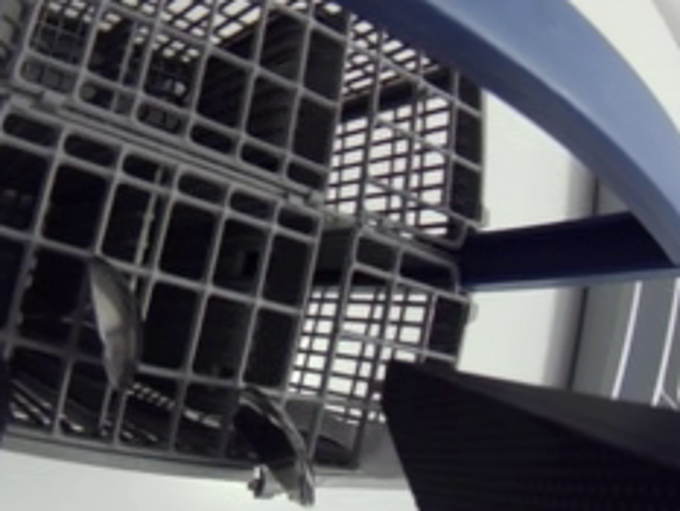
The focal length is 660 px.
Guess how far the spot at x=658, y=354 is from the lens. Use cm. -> 50
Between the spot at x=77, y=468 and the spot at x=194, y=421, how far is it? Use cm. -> 12
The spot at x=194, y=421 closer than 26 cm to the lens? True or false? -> True.
